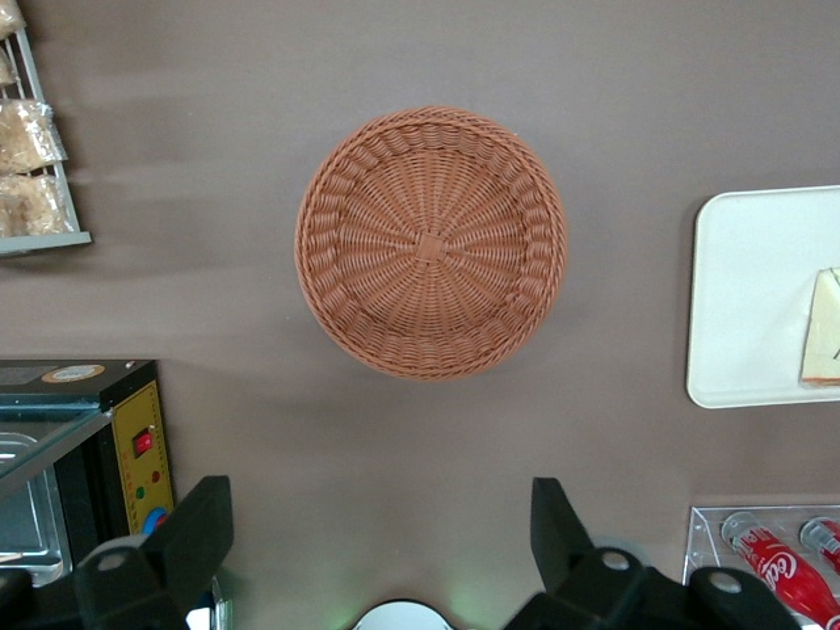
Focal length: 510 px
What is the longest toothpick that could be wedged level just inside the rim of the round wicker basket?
27 centimetres.
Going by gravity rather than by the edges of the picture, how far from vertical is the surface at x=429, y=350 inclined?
41°.
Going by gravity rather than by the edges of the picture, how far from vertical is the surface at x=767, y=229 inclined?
90°.
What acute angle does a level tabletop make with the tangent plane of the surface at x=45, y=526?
14°.
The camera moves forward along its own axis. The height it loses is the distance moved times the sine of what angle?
77°.
